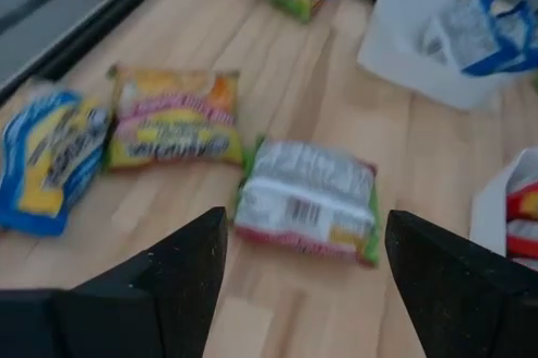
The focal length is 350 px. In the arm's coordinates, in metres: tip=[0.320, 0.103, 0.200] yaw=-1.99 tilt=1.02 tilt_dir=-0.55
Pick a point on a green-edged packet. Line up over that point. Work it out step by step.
Green-edged packet: at (307, 198)
Going straight down, the gripper lands at: (241, 351)
Offset right in the image ≈ 0.044 m
Offset up in the image ≈ 0.112 m
Image right, in the arm's axes = (cos(yaw), sin(yaw)) = (cos(-1.99), sin(-1.99)) = (-0.407, -0.913)
Image up, in the arm's axes = (-sin(yaw), cos(yaw)) = (0.913, -0.407)
Move = offset right × image right + offset up × image up = 0.044 × (-0.407, -0.913) + 0.112 × (0.913, -0.407) = (0.084, -0.086) m
Target = tip + move = (0.320, 0.103) + (0.084, -0.086) = (0.404, 0.017) m
Length of the move = √(0.084² + (-0.086)²) = 0.120 m
Lined up to begin with (within 0.02 m)? 0.120 ≥ 0.02, so no
